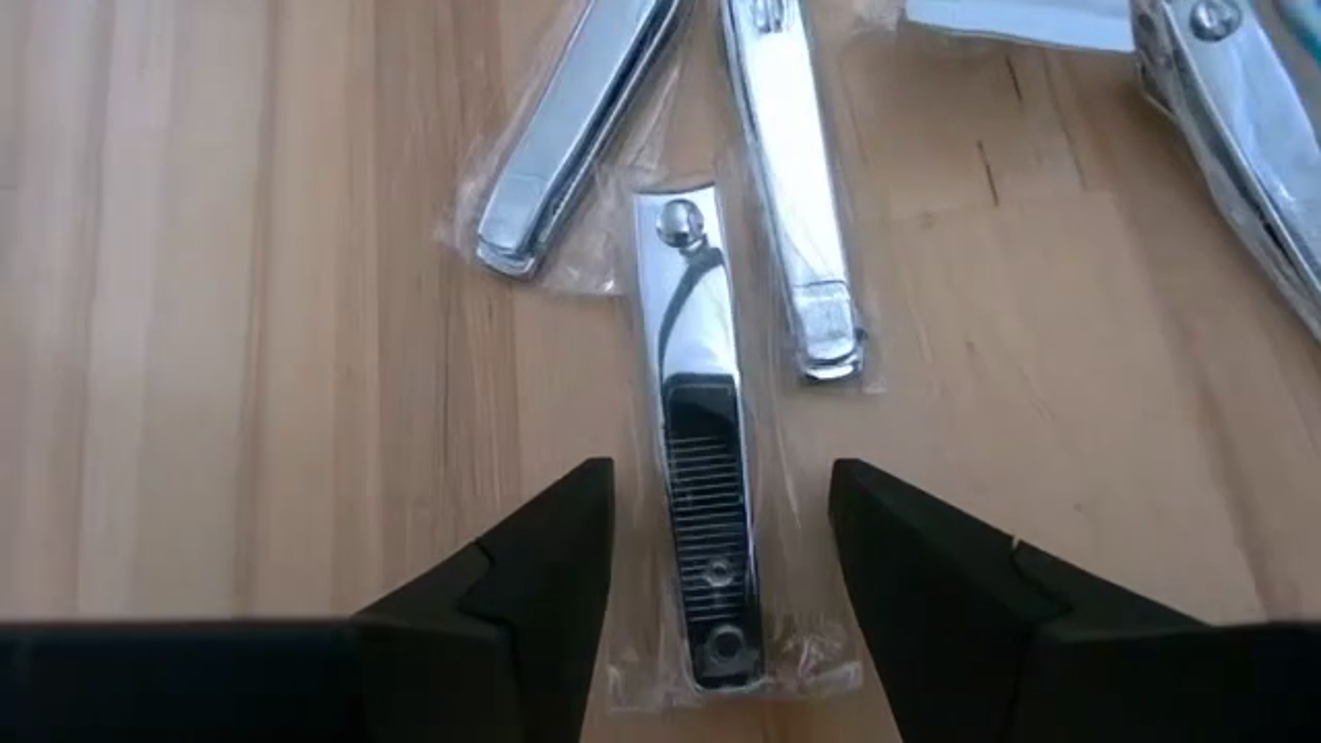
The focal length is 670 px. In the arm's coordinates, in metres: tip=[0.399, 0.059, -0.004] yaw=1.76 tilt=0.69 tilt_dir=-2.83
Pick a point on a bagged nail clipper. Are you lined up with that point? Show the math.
Bagged nail clipper: at (698, 465)
Where the gripper would land if lowered vertically: (727, 494)
Error right in the image: about -0.004 m
Error up in the image: about 0.004 m
Image right, in the arm's axes = (cos(yaw), sin(yaw)) = (cos(1.76), sin(1.76)) = (-0.188, 0.982)
Image up, in the arm's axes = (-sin(yaw), cos(yaw)) = (-0.982, -0.188)
Move = error right * image right + error up * image up = -0.004 * (-0.188, 0.982) + 0.004 * (-0.982, -0.188) = (-0.003, -0.005) m
Goal = tip + move = (0.399, 0.059) + (-0.003, -0.005) = (0.396, 0.054) m
Distance to move = sqrt((-0.003)^2 + (-0.005)^2) = 0.006 m
Lined up (within 0.02 m)? 0.006 < 0.02, so yes
